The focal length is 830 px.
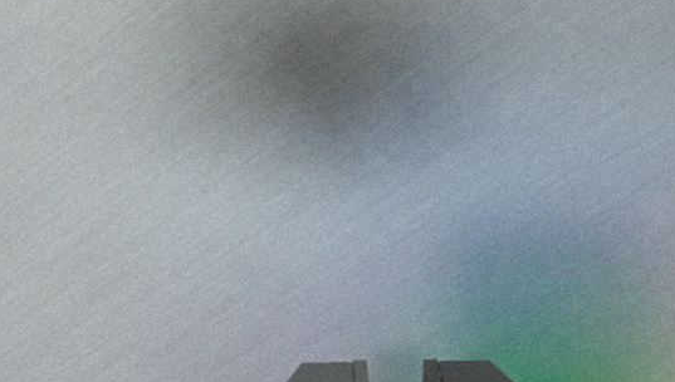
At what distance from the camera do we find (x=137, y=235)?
14.9cm

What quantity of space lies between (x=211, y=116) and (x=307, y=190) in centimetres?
2.2

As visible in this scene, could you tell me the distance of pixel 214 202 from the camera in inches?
5.79

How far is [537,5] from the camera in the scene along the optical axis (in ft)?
0.442

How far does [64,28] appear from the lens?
13.1 cm

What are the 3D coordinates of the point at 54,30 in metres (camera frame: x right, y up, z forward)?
(-0.045, 0.025, 0.131)

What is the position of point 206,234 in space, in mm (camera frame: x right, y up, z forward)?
(-24, -8, 150)

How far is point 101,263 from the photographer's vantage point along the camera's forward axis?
0.151m

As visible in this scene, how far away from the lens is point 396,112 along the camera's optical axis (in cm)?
14.2

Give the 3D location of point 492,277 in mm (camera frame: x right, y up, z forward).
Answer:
(29, -16, 158)

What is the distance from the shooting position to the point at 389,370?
16.7cm

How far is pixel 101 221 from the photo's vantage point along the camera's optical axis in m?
0.147

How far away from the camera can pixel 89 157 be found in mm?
141
